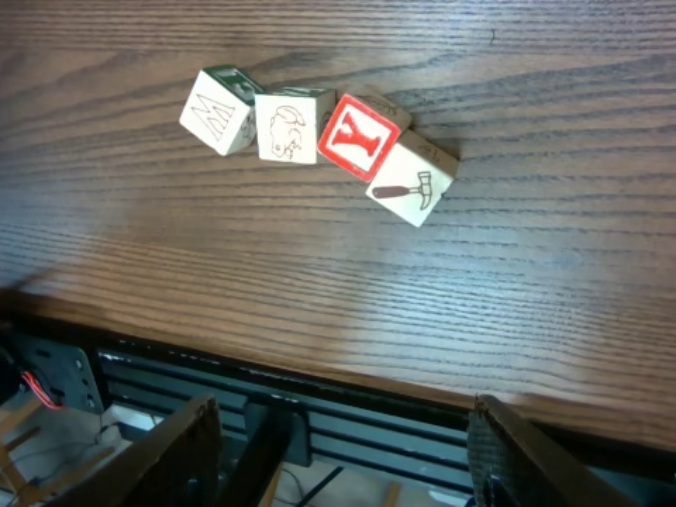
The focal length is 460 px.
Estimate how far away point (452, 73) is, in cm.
20.7
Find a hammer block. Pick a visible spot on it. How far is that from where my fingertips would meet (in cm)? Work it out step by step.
Where the fingertips would meet: pixel (341, 419), depth ≈ 9.5 cm
Hammer block: pixel (413, 180), depth ≈ 20.4 cm
Ahead = object depth − fingertip depth = 20.4 − 9.5 = 10.9 cm
Right of the fingertips ≈ 3.2 cm
Down from the fingertips ≈ -6.6 cm
Total distance = √(ahead² + right² + down²) = √(10.9² + 3.2² + (-6.6)²) = 13.1 cm
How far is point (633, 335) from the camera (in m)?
0.234
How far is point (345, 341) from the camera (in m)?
0.294
